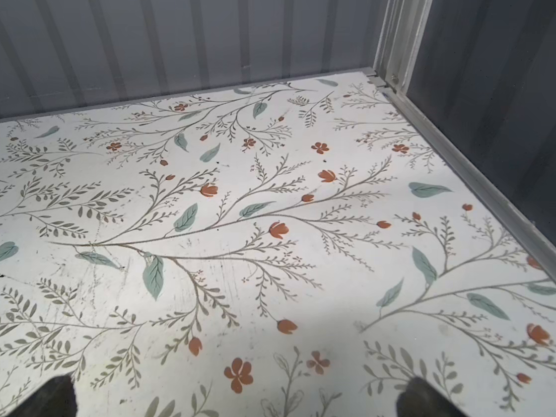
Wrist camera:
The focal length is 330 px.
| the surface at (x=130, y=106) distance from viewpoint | 38.6cm |
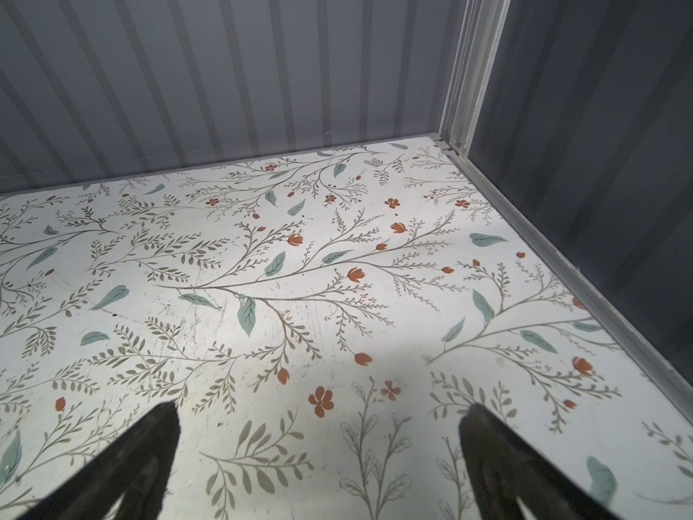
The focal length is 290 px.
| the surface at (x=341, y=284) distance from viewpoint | 25.6cm |
